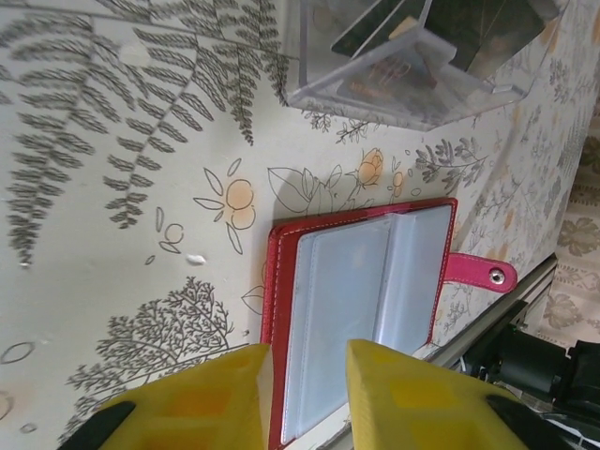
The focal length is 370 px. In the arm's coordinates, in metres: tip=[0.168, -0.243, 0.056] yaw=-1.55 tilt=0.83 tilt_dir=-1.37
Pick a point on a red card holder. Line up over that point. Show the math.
Red card holder: at (488, 274)
Going straight down, the gripper lands at: (214, 301)
Offset right in the picture ≈ 0.190 m
Offset up in the picture ≈ -0.049 m, ignoring height (the point only appears above the landing spot because of the viewpoint)
Picture right, in the arm's axes = (cos(yaw), sin(yaw)) = (cos(-1.55), sin(-1.55)) = (0.021, -1.000)
Picture up, in the arm's axes = (-sin(yaw), cos(yaw)) = (1.000, 0.021)
Move = offset right × picture right + offset up × picture up = 0.190 × (0.021, -1.000) + (-0.049) × (1.000, 0.021) = (-0.045, -0.191) m
New position = tip + move = (0.168, -0.243) + (-0.045, -0.191) = (0.123, -0.434) m
Length of the move = √((-0.045)² + (-0.191)²) = 0.196 m
Already lined up (within 0.02 m)? 0.196 ≥ 0.02, so no
